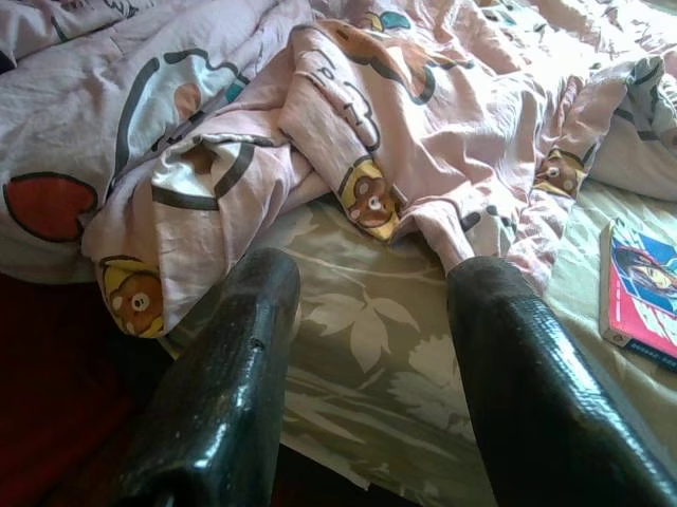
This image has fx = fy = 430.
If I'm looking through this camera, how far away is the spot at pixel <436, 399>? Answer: Around 33.1 centimetres
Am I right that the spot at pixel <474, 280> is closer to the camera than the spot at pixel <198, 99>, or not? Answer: Yes
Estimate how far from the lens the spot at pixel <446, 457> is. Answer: Around 36.9 centimetres
